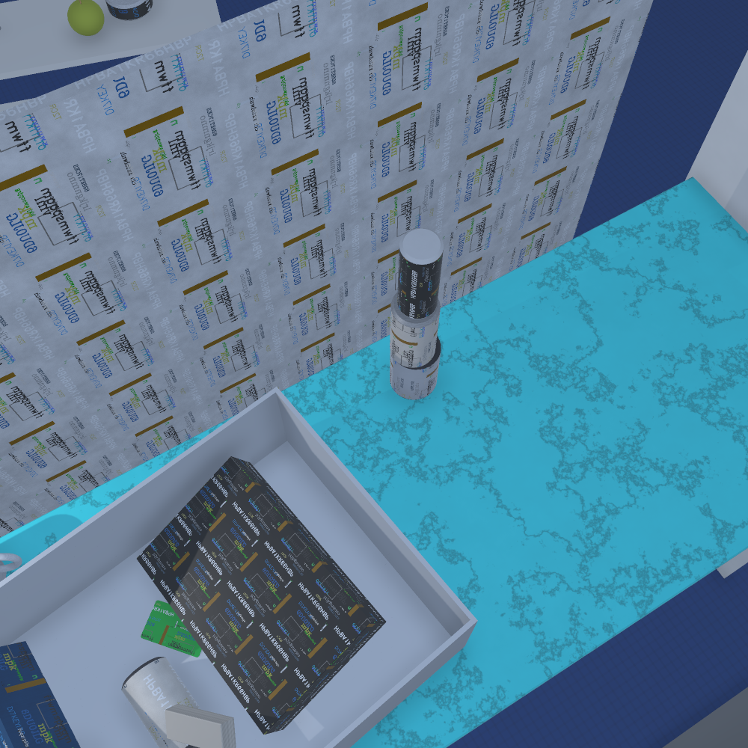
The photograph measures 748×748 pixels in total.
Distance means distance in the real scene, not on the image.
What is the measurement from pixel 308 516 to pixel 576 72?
891mm

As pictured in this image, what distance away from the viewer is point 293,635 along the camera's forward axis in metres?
1.07

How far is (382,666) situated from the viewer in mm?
1158

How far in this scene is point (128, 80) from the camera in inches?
40.05

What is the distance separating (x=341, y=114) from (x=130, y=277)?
1.302 ft

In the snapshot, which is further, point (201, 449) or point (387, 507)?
point (387, 507)

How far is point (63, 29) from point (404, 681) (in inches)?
52.85

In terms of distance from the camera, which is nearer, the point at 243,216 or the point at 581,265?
the point at 243,216

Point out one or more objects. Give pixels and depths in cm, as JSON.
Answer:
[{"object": "block", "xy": [200, 727], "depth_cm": 100.7}, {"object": "box", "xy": [259, 595], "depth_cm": 109.9}]

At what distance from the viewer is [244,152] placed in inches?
48.00

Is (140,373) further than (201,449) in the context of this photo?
Yes

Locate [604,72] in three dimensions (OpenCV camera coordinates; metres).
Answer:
(0.414, -0.540, 1.551)

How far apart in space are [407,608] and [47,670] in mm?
490

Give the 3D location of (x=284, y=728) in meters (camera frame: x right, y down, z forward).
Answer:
(-0.116, 0.461, 1.123)

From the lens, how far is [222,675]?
1.09m

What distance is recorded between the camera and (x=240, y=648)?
1090 mm

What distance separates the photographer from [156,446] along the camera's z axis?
1.77 meters

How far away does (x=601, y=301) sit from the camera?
142.2cm
